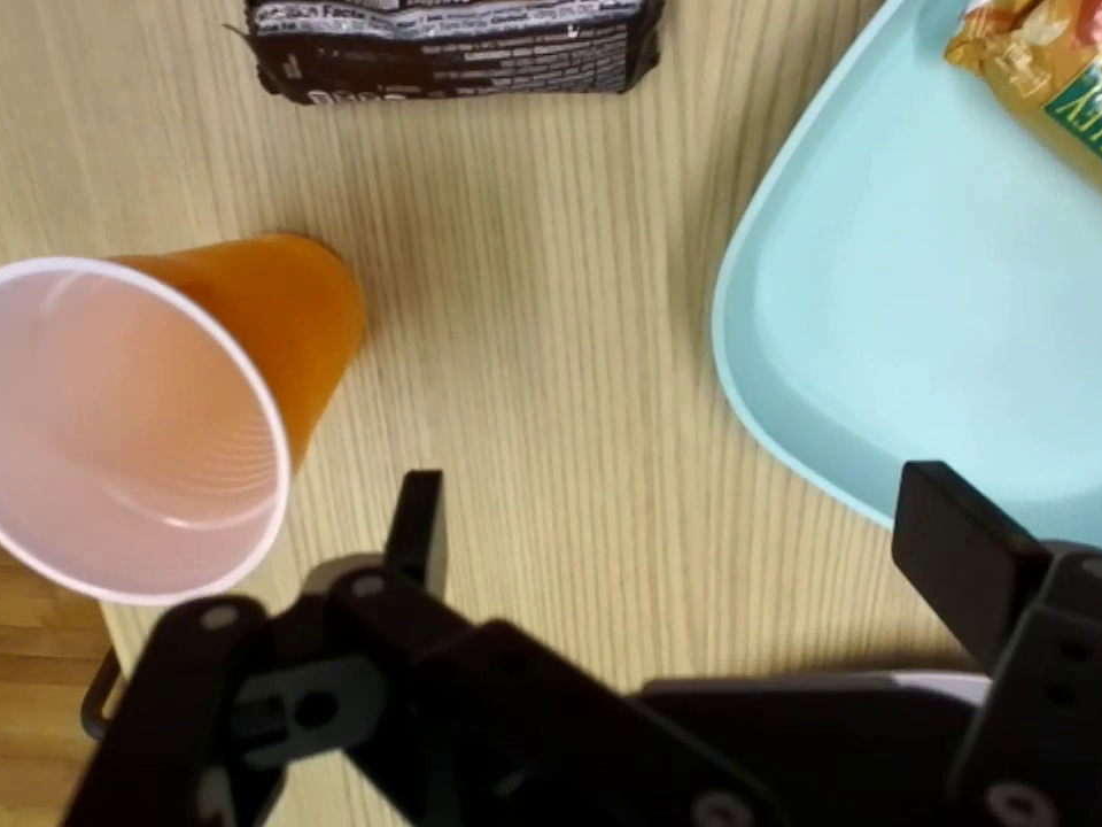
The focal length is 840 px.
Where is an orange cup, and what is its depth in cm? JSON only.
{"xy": [304, 321], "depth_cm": 24.2}
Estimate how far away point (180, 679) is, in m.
0.10
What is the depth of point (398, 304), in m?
0.30
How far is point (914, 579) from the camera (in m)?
0.15
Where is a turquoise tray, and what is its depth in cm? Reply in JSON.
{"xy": [921, 321], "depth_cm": 28.0}
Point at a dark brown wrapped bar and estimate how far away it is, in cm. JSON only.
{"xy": [459, 52], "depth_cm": 23.9}
